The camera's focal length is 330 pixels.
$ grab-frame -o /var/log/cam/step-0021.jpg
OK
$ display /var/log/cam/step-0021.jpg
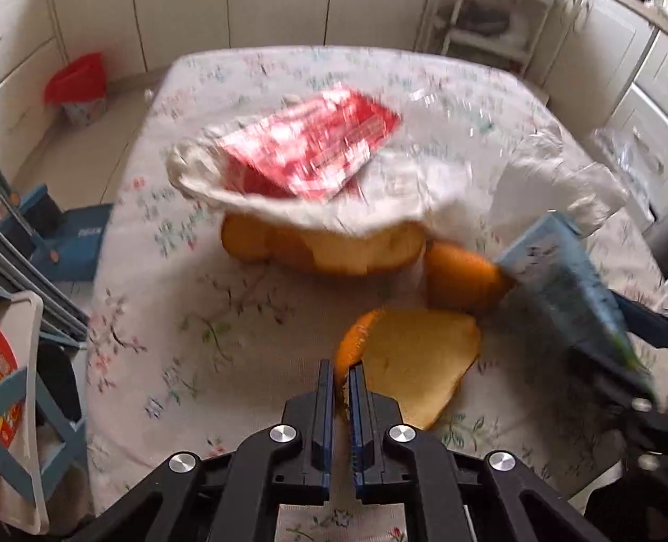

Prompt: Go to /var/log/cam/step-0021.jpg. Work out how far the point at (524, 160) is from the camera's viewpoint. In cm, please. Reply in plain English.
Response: Estimated at 16.6 centimeters.

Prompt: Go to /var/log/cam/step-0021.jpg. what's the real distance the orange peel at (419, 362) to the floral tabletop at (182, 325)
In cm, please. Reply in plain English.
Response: About 11.9 centimeters, straight-line.

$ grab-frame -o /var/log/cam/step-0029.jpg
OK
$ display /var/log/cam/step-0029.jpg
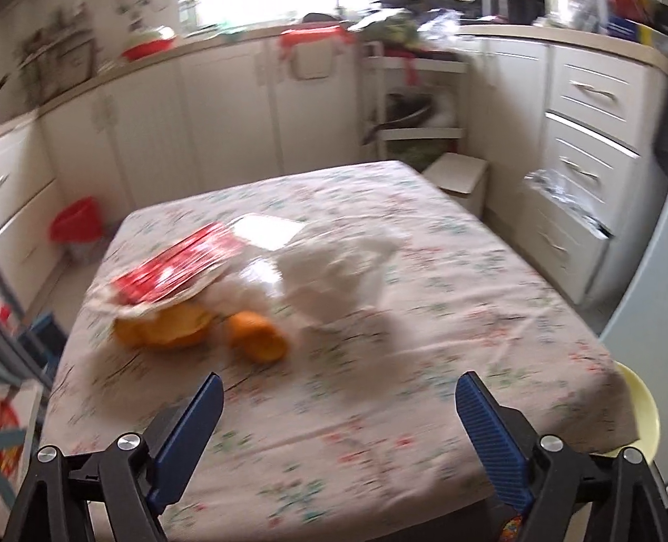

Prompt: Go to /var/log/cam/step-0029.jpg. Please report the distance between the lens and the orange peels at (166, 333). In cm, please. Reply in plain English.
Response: It's about 23.4 centimeters away.

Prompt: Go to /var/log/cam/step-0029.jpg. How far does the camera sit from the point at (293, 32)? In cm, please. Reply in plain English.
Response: Maybe 94.7 centimeters.

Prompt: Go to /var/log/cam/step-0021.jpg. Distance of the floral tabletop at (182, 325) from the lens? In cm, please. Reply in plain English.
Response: About 15.3 centimeters.

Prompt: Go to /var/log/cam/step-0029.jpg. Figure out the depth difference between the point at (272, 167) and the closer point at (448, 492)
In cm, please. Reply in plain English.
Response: It's 121.4 centimeters farther away.

